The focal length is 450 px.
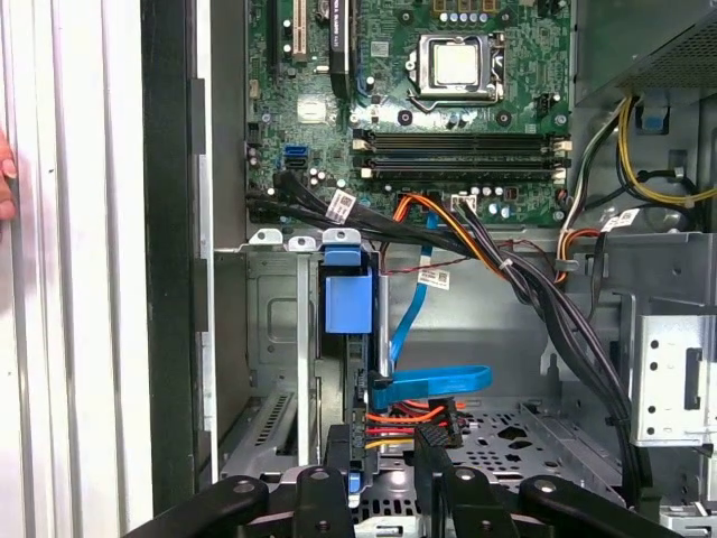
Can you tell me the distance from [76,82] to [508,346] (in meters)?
0.412

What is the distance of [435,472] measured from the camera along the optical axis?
119 millimetres

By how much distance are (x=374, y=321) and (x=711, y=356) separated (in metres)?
0.155

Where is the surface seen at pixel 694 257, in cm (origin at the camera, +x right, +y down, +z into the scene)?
(16.4, -0.9, 21.3)

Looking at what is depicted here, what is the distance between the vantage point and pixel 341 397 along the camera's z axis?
8.34 inches

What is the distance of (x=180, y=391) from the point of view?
0.619ft

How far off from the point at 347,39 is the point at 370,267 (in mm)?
149

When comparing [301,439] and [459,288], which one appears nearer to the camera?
[301,439]

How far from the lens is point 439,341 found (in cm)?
36.6

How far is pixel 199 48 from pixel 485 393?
31.7 centimetres

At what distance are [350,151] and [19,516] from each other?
16.27 inches

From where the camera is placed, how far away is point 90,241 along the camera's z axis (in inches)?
14.21

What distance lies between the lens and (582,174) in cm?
33.5

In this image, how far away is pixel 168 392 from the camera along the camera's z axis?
7.43 inches

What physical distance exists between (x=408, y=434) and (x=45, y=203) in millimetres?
345

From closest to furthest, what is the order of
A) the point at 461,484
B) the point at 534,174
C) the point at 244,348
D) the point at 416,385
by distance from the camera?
the point at 461,484 < the point at 416,385 < the point at 534,174 < the point at 244,348

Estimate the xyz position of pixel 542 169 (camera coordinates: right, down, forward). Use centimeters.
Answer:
(13.5, -7.7, 32.1)

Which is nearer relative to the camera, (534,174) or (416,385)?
(416,385)

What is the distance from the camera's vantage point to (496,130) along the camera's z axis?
1.109ft

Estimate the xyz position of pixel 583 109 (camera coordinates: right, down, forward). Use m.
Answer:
(0.178, -0.131, 0.347)

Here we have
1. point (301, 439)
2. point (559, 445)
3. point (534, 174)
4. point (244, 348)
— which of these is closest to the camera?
point (301, 439)

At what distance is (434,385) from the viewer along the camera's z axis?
0.625 feet

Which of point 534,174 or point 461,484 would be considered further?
point 534,174
